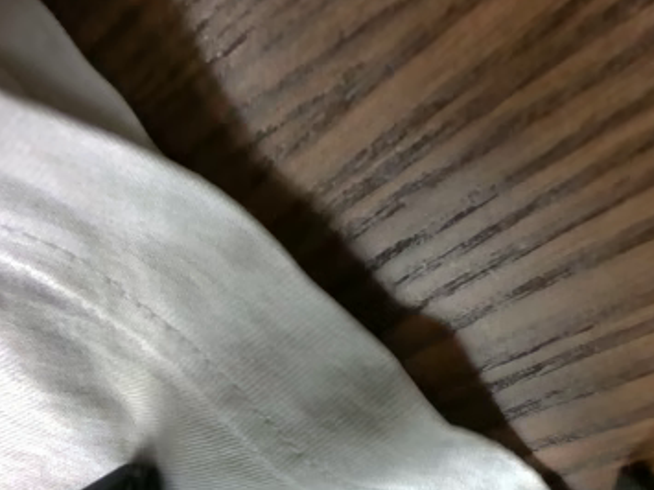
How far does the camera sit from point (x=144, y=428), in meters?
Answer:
0.090 meters
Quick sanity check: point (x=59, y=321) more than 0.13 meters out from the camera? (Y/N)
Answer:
N
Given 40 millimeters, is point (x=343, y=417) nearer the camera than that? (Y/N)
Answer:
N
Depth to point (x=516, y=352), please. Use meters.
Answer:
0.077 meters
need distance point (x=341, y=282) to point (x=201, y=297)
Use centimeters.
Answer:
1.8 centimeters
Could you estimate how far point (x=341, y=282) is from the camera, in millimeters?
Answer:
76 millimeters
